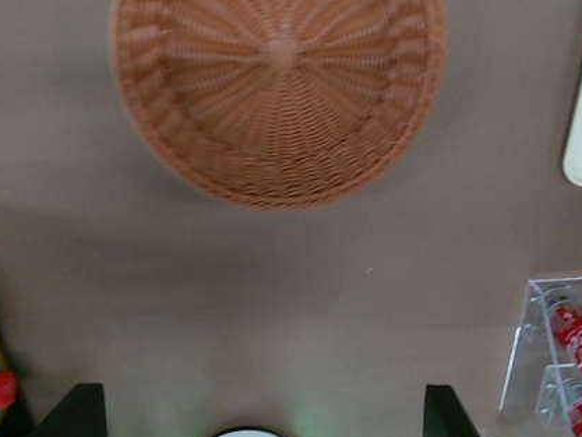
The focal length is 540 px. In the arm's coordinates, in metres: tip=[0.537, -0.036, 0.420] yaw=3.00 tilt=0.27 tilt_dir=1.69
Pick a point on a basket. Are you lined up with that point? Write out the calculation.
Basket: at (279, 24)
Going straight down, the gripper lands at: (263, 101)
Offset right in the picture ≈ 0.019 m
Offset up in the picture ≈ 0.071 m
Picture right, in the arm's axes = (cos(yaw), sin(yaw)) = (cos(3.00), sin(3.00)) = (-0.990, 0.141)
Picture up, in the arm's axes = (-sin(yaw), cos(yaw)) = (-0.141, -0.990)
Move = offset right × picture right + offset up × picture up = 0.019 × (-0.990, 0.141) + 0.071 × (-0.141, -0.990) = (-0.029, -0.068) m
Goal = tip + move = (0.537, -0.036) + (-0.029, -0.068) = (0.508, -0.104) m
Distance to move = √((-0.029)² + (-0.068)²) = 0.074 m
Lined up (within 0.02 m)? 0.074 ≥ 0.02, so no
